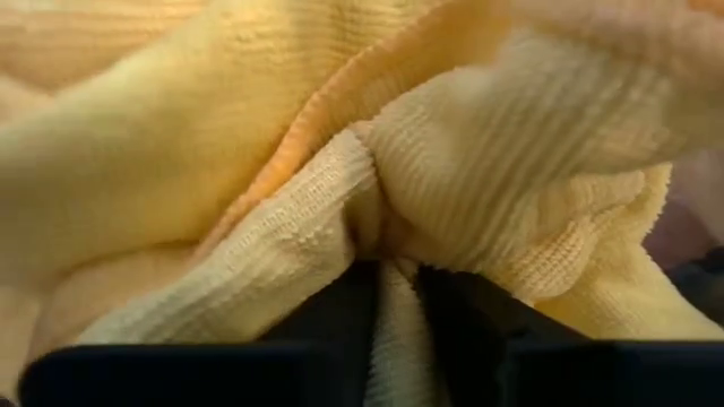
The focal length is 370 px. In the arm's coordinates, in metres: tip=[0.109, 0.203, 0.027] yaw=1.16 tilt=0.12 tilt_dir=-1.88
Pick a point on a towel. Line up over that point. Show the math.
Towel: at (483, 137)
Going straight down, the gripper lands at: (405, 266)
Error right in the image ≈ 0.014 m
Error up in the image ≈ 0.042 m
Image right, in the arm's axes = (cos(yaw), sin(yaw)) = (cos(1.16), sin(1.16)) = (0.399, 0.917)
Image up, in the arm's axes = (-sin(yaw), cos(yaw)) = (-0.917, 0.399)
Move = error right · image right + error up · image up = 0.014 · (0.399, 0.917) + 0.042 · (-0.917, 0.399) = (-0.033, 0.030) m
Goal = tip + move = (0.109, 0.203) + (-0.033, 0.030) = (0.076, 0.233) m
Length of the move = √((-0.033)² + 0.030²) = 0.045 m
Already lined up (within 0.02 m)? 0.045 ≥ 0.02, so no
